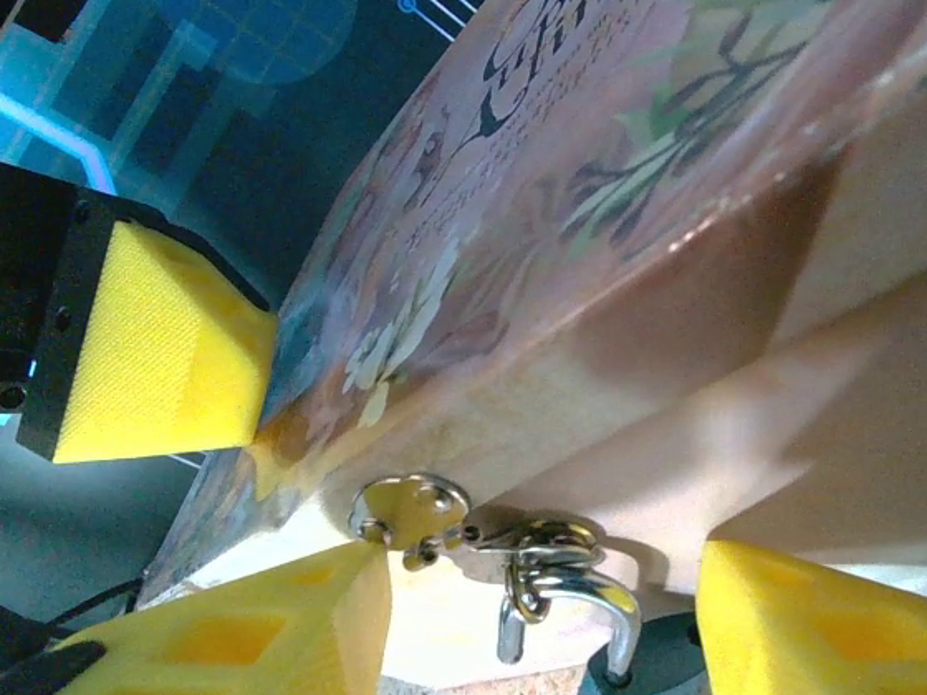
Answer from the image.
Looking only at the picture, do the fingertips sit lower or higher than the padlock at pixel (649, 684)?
higher
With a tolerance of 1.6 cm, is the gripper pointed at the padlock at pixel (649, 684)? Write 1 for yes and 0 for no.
0
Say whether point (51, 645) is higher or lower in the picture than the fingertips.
lower
